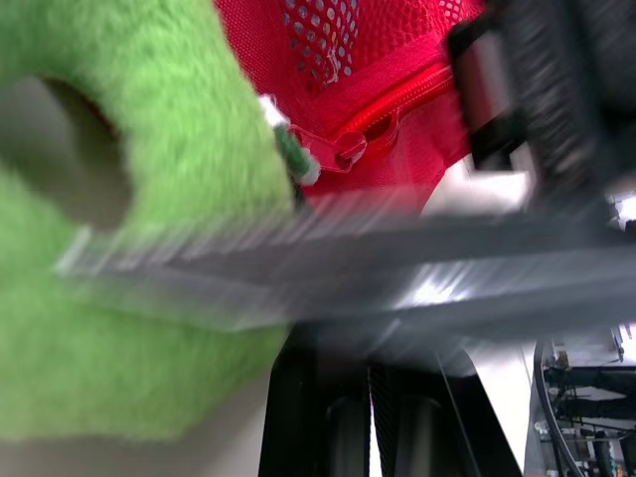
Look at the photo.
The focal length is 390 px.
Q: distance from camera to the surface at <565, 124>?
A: 3.0 inches
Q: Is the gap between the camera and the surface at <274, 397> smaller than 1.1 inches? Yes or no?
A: No
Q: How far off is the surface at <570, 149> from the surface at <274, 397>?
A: 2.8 inches
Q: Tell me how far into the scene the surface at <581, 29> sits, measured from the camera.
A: 2.9 inches
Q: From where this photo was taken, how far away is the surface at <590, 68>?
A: 2.9 inches
